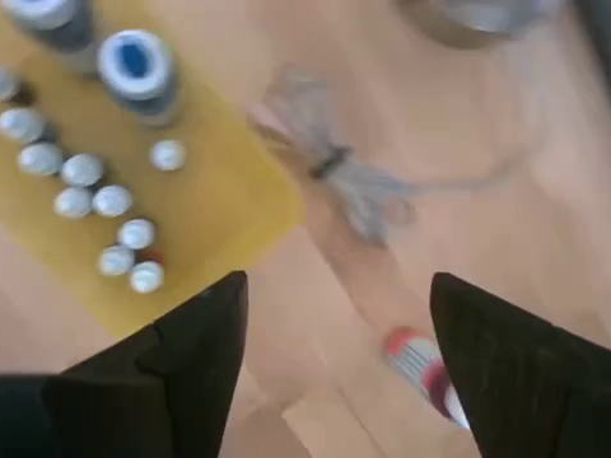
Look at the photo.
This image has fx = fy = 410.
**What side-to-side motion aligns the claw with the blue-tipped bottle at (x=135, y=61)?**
88 millimeters left

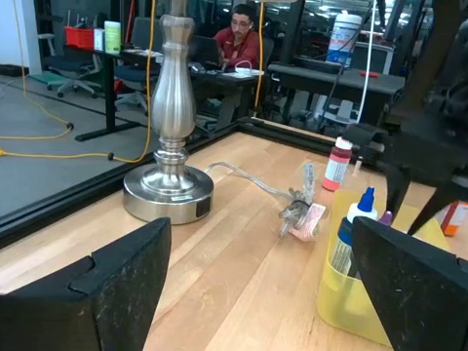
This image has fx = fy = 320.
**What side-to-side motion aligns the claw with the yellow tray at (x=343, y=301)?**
83 millimeters right

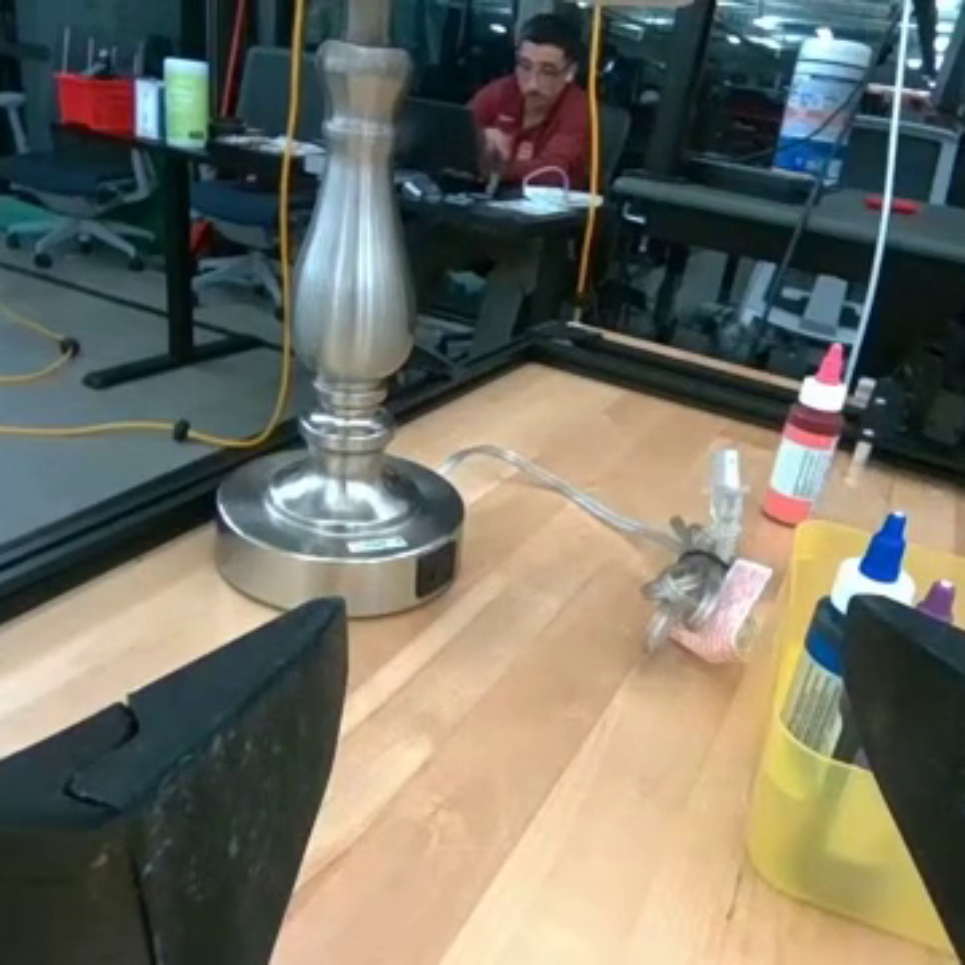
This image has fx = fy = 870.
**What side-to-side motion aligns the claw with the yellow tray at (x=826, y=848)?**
86 millimeters right

